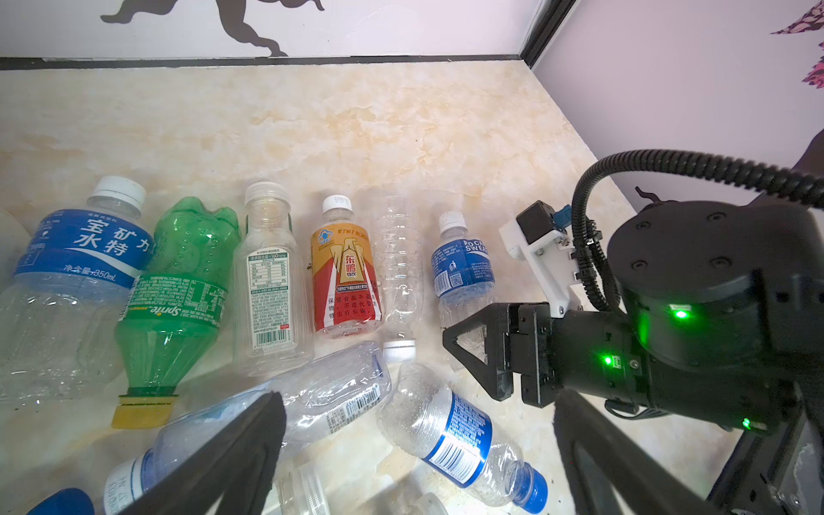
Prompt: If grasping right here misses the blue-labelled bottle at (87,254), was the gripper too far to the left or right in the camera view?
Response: right

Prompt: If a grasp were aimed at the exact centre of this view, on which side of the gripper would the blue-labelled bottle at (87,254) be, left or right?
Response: left

